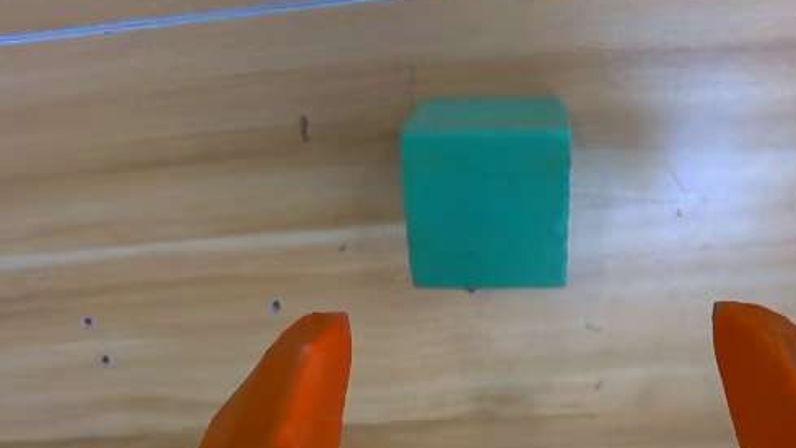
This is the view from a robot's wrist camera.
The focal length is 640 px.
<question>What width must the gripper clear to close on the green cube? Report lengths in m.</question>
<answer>~0.040 metres</answer>
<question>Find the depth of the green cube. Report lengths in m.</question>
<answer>~0.153 metres</answer>
